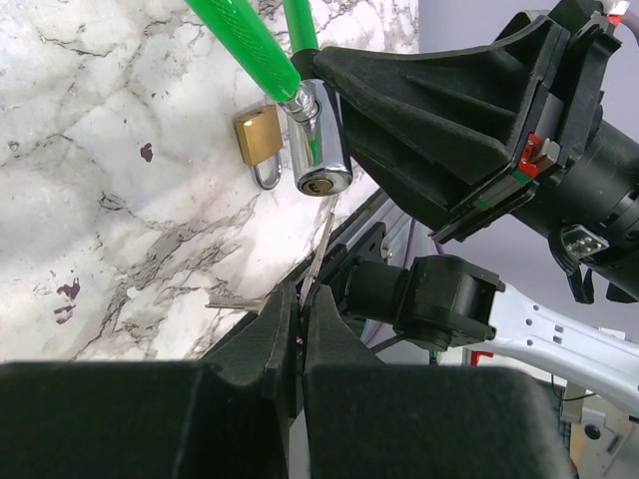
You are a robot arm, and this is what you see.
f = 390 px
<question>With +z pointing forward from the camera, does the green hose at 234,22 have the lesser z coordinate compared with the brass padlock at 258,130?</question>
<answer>yes</answer>
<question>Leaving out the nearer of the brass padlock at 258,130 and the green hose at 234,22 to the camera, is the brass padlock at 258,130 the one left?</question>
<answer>yes</answer>
